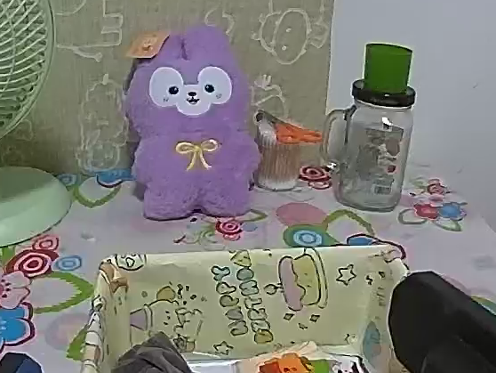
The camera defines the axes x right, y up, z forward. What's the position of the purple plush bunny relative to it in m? (-0.042, 0.084, 0.572)
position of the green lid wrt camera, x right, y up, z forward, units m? (0.165, 0.154, 0.557)
